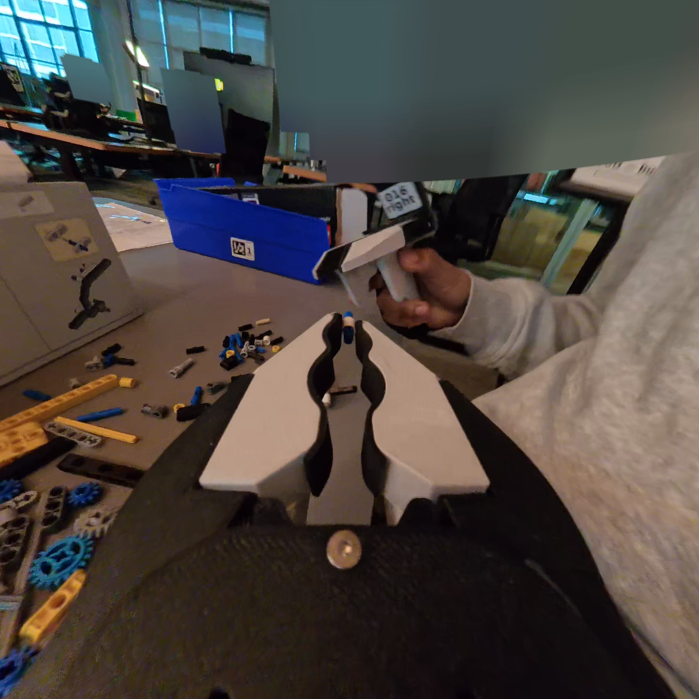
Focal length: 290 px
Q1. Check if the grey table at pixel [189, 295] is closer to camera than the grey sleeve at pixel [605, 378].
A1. no

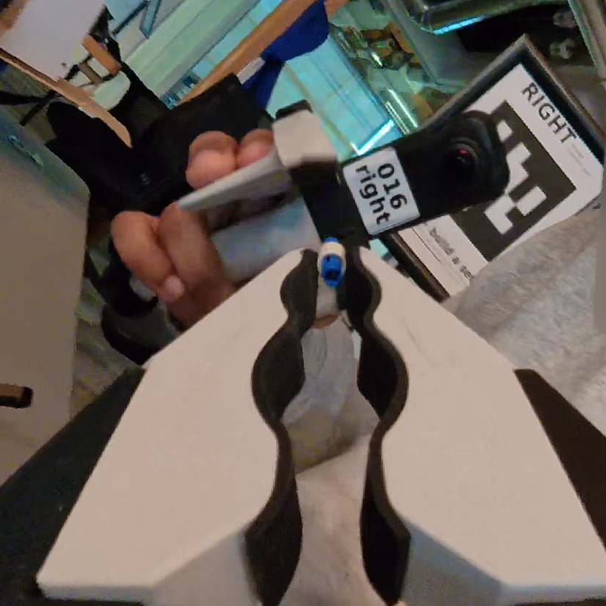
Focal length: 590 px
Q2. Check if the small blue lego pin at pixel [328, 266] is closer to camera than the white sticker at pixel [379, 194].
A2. yes

